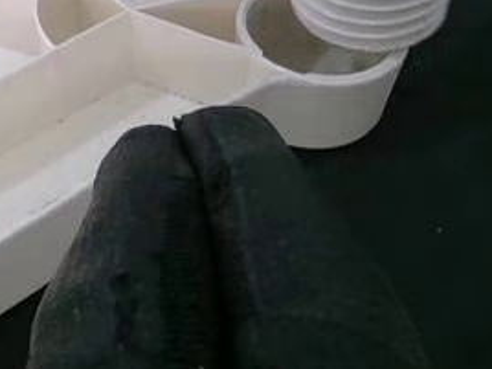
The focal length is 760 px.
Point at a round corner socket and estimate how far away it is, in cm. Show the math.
Pixel: (324, 100)
Edge pixels: (236, 28), (379, 118)
Size in pixels = √((379 − 236)² + (118 − 28)²) = 169 px
Real size ≈ 5.2 cm
Distance from the camera = focal length × real size / size in pixels = 760 × 5.2 / 169 = 23.4 cm
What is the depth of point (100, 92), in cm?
22.8
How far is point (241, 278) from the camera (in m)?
0.07
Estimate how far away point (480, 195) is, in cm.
22.4
